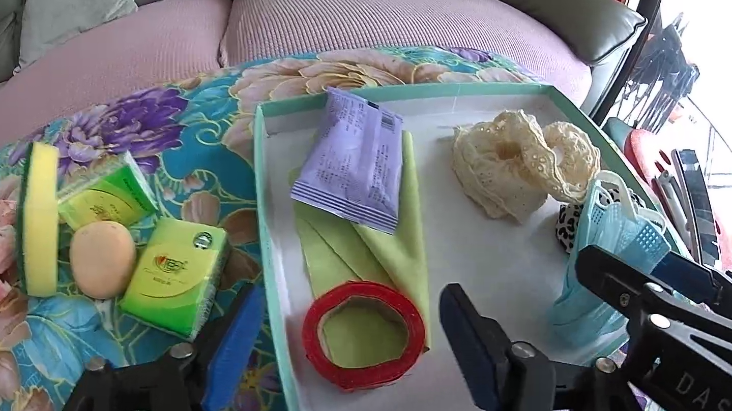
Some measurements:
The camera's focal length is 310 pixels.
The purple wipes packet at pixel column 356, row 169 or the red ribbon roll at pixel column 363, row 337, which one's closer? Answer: The red ribbon roll
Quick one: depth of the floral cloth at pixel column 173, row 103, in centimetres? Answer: Approximately 26.4 centimetres
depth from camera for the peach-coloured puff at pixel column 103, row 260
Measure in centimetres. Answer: Approximately 14.4 centimetres
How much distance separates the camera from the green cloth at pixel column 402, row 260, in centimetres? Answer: Approximately 16.1 centimetres
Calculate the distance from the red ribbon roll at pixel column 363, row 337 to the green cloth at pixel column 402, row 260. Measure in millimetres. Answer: Approximately 44 millimetres
